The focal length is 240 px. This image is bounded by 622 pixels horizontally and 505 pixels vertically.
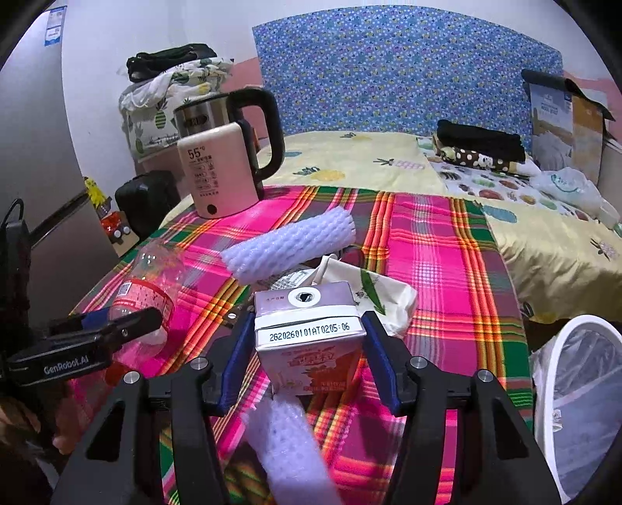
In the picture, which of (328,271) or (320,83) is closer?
(328,271)

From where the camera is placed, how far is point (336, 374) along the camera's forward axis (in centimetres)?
12.3

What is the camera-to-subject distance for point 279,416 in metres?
0.130

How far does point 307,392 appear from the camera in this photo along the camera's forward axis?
136mm

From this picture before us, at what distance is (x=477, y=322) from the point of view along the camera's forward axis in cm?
17.7

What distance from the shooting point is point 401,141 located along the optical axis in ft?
3.401

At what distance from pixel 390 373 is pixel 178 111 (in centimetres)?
44.7

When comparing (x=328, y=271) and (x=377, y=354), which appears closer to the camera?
(x=377, y=354)

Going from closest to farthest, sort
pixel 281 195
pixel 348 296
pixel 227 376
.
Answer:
pixel 227 376 < pixel 348 296 < pixel 281 195

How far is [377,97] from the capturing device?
1.061m

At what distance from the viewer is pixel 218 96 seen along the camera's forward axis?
1.022ft

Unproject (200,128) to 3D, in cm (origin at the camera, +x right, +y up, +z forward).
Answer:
(-17.3, 21.5, 33.0)

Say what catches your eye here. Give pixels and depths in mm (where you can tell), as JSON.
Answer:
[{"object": "paper bag", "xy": [373, 295], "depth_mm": 169}, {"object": "white bin", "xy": [579, 408]}, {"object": "milk carton", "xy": [309, 333], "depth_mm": 103}, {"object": "foam net sleeve", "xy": [287, 446]}]

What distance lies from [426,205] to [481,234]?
0.105 m

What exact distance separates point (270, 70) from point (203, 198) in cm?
128.3

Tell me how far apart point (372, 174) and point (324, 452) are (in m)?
0.739

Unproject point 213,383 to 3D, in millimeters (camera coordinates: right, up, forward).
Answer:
(-31, -43, 69)

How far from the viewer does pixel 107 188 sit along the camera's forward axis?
921mm
